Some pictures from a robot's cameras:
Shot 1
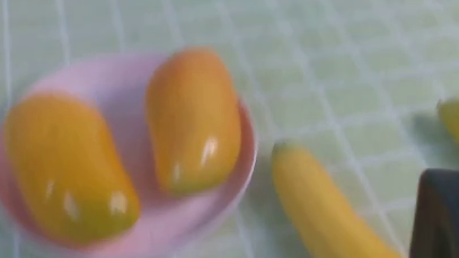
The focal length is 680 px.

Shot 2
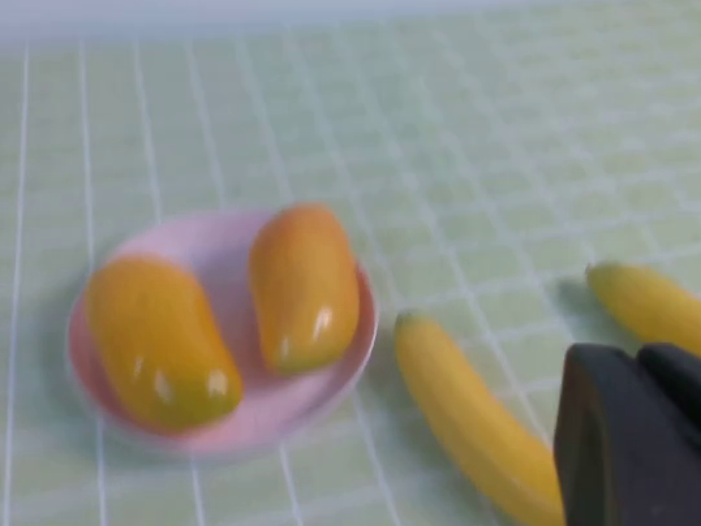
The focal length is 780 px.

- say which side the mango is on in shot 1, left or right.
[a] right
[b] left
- b
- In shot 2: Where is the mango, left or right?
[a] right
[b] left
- b
